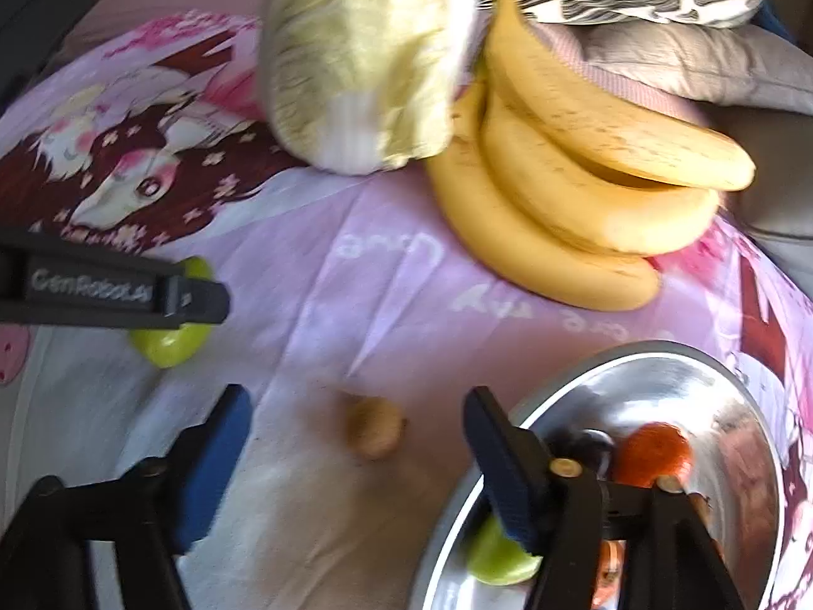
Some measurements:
[request] To set a block down between the larger green fruit at (498, 560) and the small brown fruit at (376, 424) in the image, which side of the small brown fruit at (376, 424) should it go on, left or right?
[reply] right
[request] Would moving the small brown fruit at (376, 424) a bit to the right, as the camera sees it, bring it sideways closer to the larger green fruit at (498, 560)?
[reply] yes
[request] With y measured downward from the top of the image, whose center has the higher y number, the small brown fruit at (376, 424) or the larger green fruit at (498, 560)?
[reply] the larger green fruit
